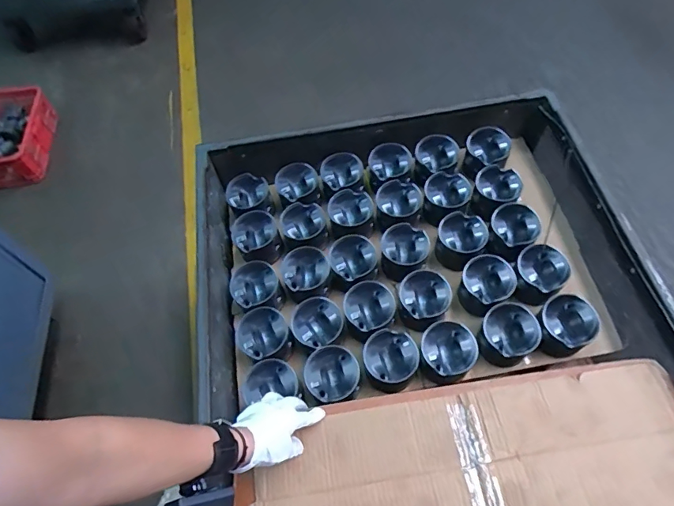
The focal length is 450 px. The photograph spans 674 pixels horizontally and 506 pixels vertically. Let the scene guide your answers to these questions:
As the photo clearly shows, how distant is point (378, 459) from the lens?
639 millimetres

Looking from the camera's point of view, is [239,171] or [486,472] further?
[239,171]

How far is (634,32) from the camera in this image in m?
1.947

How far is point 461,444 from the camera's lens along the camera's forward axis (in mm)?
641

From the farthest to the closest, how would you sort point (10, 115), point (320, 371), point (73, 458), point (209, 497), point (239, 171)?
point (10, 115) → point (239, 171) → point (320, 371) → point (209, 497) → point (73, 458)

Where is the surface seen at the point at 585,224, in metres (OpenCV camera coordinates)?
(0.468, -0.055, 0.848)

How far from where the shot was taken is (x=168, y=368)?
1527mm

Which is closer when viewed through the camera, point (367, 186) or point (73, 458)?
point (73, 458)

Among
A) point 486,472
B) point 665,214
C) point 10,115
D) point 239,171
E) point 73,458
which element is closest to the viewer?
point 73,458

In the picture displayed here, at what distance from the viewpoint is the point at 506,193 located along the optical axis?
904 millimetres

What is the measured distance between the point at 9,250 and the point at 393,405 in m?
1.044

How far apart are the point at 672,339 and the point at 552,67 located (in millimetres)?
1552

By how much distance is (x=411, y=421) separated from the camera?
2.169ft

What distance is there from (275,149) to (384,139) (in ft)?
0.754

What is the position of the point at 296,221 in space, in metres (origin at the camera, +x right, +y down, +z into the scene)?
(-0.080, -0.062, 0.894)

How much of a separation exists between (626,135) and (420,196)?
4.229ft

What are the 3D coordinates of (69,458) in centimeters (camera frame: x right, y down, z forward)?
(-20.9, 16.0, 35.0)

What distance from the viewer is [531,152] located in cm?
99.1

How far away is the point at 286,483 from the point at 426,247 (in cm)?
45.7

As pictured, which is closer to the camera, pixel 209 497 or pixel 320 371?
pixel 209 497

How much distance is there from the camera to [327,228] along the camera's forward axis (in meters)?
0.884

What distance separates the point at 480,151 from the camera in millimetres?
938

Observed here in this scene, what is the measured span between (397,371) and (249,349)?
10.03 inches
